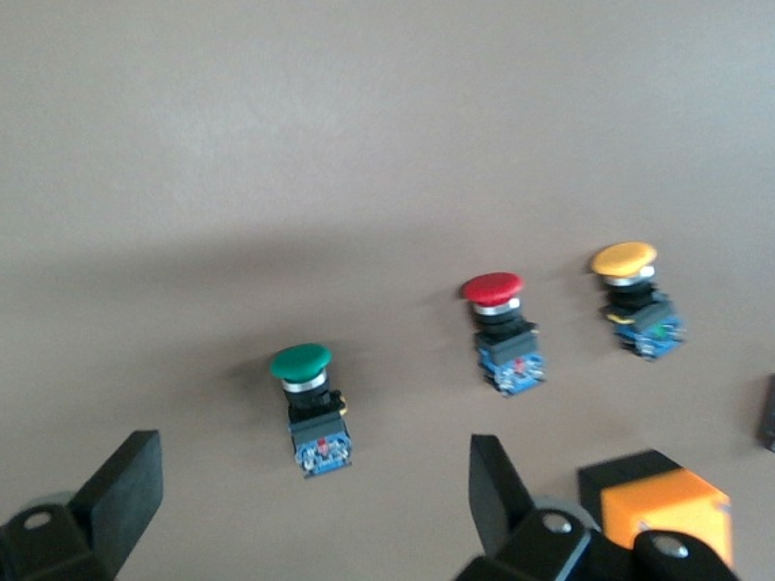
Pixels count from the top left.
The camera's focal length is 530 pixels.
Q: I'd like to know the vertical offset, gripper frame, from my fingers' line to the red-capped button @ (492, 289). (Unit: millimeters) Just the number. Count down as positive.
A: -17
Q: How far should I advance the hand so its fingertips are level with the green-capped button @ (299, 363)? (Unit: millimeters) Just the number.
A: 163
Q: Is moving up or moving down in the wrist cam view what aims the gripper at the yellow-capped button @ (622, 260)?
A: up
Q: aligned with the green-capped button @ (299, 363) within 20 mm? Reply YES or NO.
A: NO.
